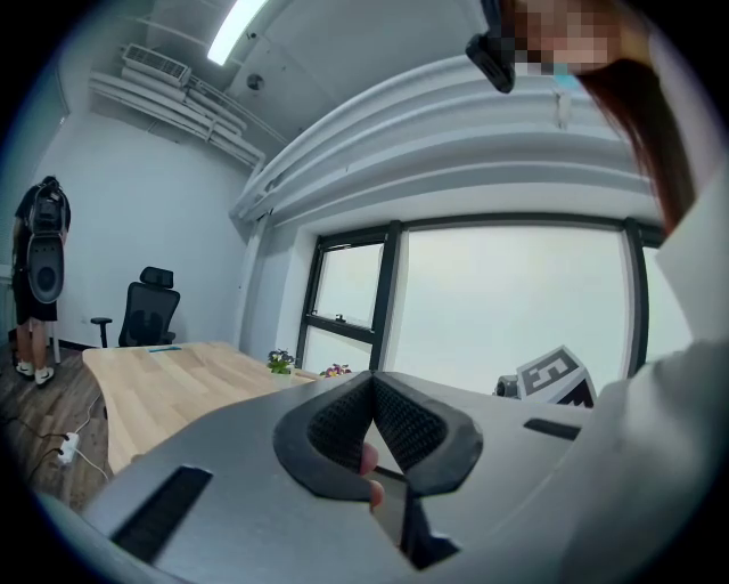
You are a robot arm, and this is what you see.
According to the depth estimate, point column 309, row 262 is 172 cm from the camera.
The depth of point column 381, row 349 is 114 cm.
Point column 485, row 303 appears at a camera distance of 94 cm.
